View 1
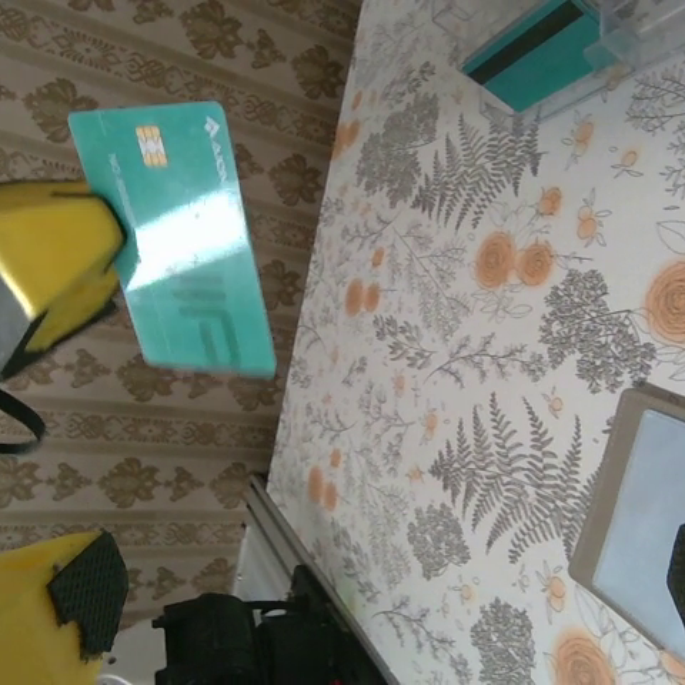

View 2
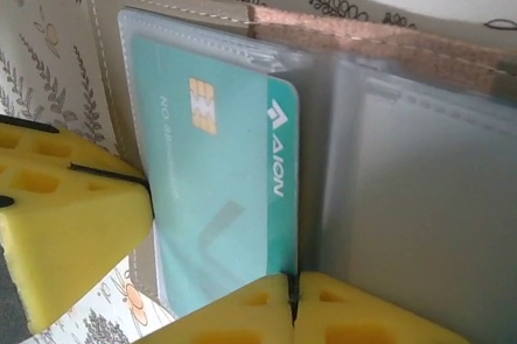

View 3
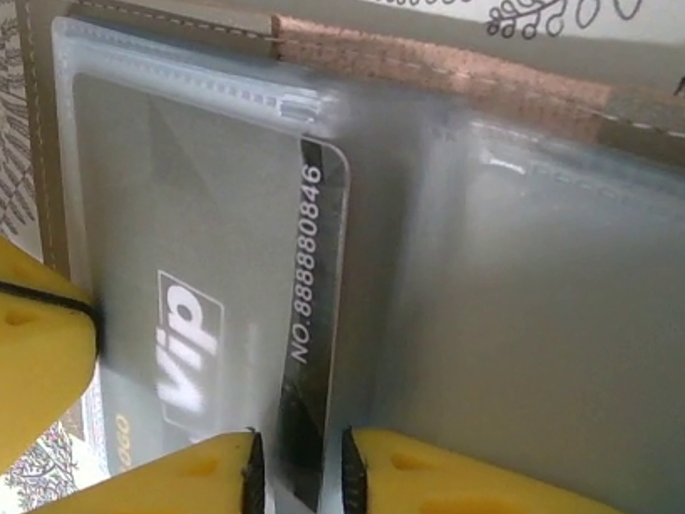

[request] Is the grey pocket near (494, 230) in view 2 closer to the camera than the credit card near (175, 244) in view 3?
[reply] Yep.
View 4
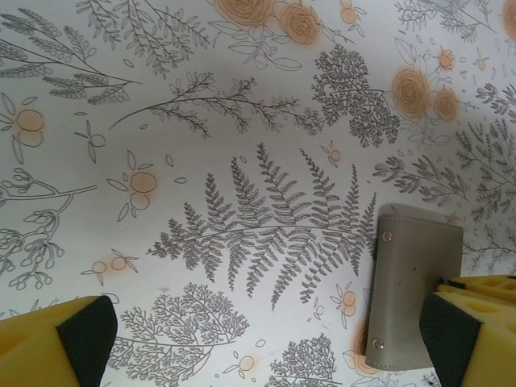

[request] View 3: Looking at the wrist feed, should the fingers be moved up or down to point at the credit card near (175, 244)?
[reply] up
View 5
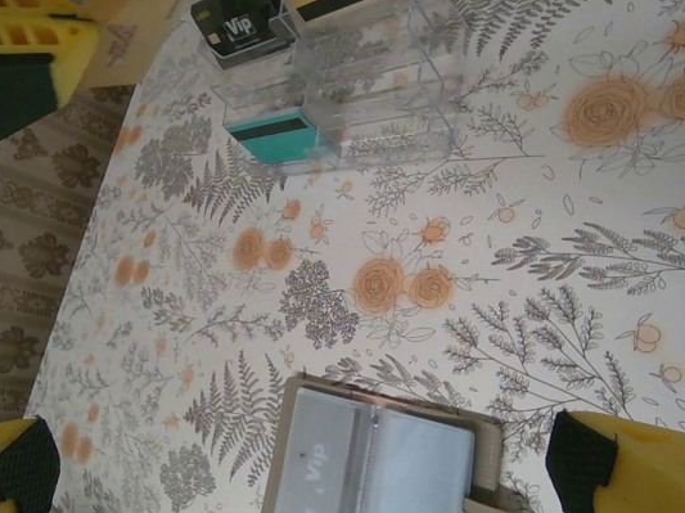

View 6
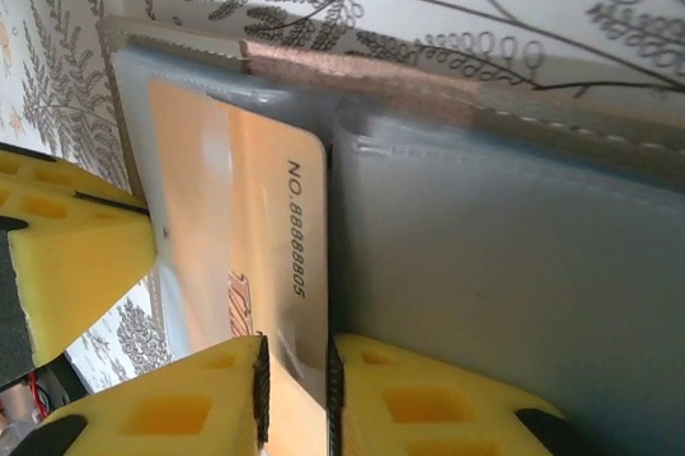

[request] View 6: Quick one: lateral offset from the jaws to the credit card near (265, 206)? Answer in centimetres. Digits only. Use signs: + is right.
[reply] -0.6
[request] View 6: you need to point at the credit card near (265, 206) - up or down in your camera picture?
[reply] up
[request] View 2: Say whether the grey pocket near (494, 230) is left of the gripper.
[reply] Nope.
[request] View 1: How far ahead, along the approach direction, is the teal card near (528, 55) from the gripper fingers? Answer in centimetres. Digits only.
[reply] 29.8
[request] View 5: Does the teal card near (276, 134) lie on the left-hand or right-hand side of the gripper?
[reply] left
